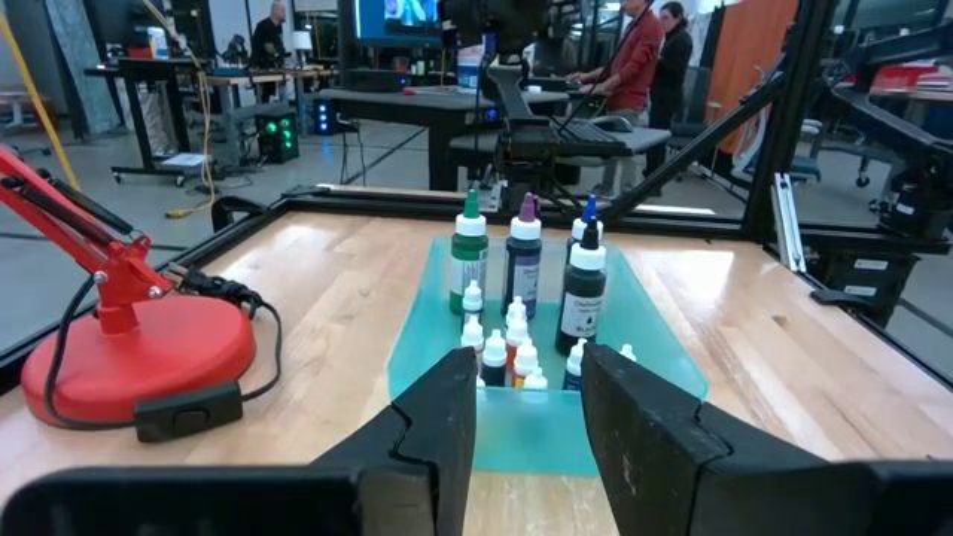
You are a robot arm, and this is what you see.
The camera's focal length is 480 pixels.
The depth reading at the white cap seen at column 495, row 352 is 356 millimeters.
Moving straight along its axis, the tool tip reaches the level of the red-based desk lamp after 226 millimeters.
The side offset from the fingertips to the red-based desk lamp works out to 251 millimeters to the left.
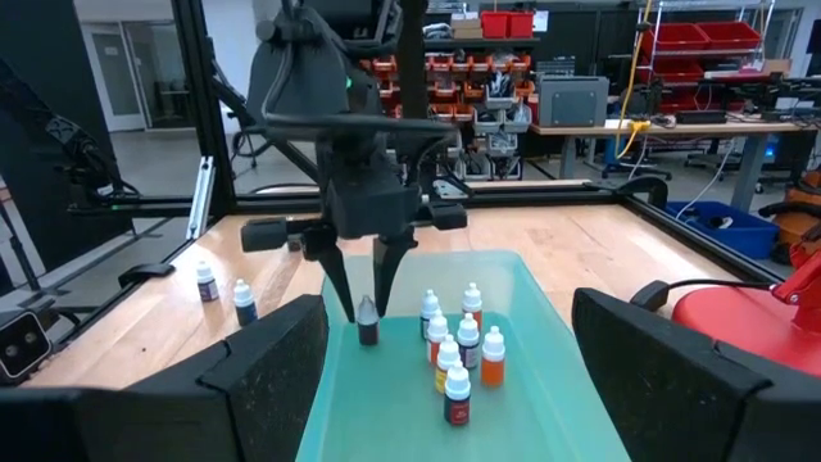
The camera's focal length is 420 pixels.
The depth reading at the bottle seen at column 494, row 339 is 320 millimeters.
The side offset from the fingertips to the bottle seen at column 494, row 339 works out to 53 millimeters to the right.
